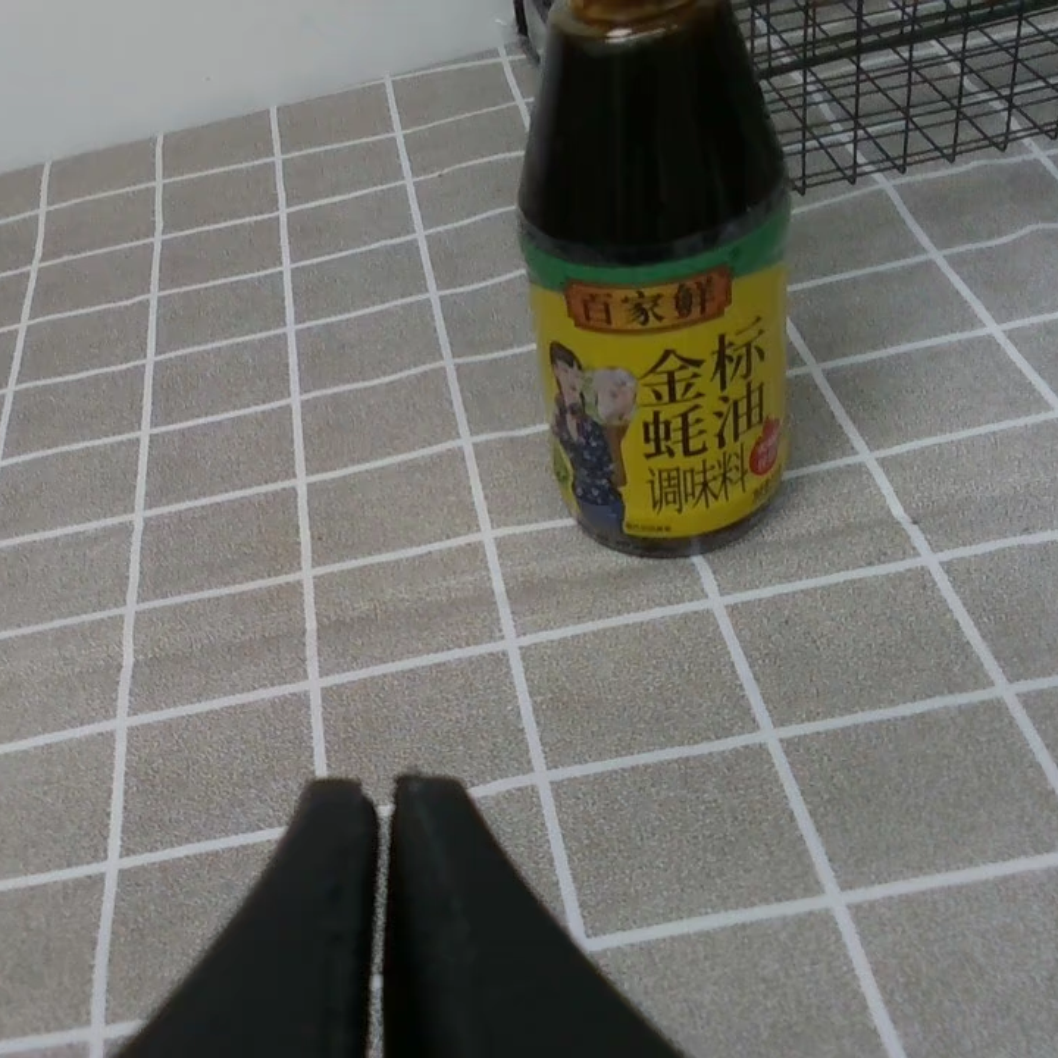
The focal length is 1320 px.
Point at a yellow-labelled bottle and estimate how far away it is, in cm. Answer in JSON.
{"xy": [651, 188], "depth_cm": 26.5}
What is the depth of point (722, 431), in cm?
29.8
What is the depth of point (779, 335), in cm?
29.6
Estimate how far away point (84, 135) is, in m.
0.56
